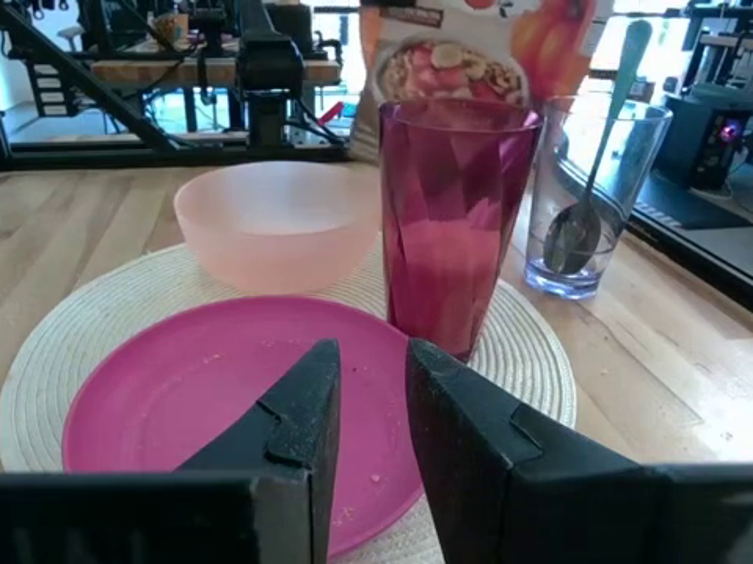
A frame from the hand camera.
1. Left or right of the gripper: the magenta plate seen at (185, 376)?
Left
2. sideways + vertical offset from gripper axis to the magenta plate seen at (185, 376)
Left 10.6 centimeters, then down 11.1 centimeters
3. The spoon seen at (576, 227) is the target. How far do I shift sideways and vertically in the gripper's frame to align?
Right 17.2 centimeters, then down 4.3 centimeters
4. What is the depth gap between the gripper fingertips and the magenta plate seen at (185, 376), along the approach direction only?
18.1 centimeters
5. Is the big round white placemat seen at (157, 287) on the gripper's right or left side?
Left
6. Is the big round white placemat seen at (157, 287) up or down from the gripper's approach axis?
Down
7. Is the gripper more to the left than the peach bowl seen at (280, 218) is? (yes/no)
No
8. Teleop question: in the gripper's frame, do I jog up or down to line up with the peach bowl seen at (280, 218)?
Down
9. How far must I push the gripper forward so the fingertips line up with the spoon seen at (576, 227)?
28.6 centimeters
